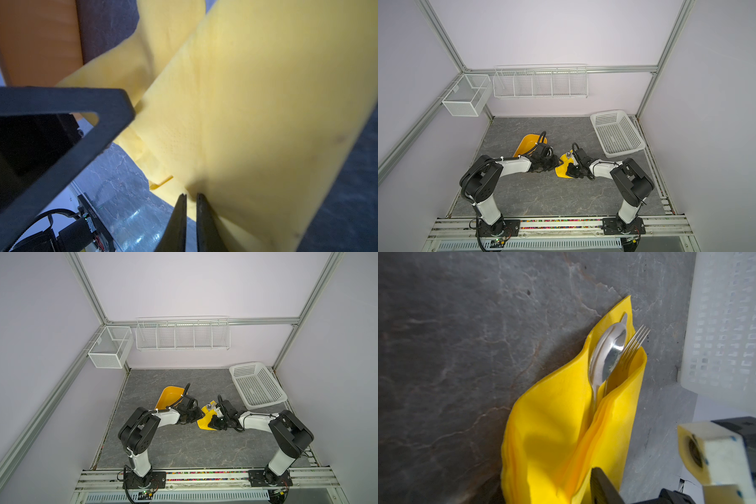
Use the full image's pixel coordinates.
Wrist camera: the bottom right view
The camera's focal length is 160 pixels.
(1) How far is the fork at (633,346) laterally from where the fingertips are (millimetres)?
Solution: 78 millimetres to the right, approximately.
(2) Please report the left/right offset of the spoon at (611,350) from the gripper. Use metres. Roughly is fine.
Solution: Should be 0.04 metres to the right.
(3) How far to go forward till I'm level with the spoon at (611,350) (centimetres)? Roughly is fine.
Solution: 5 centimetres or so.
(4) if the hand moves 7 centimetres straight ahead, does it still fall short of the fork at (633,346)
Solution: yes
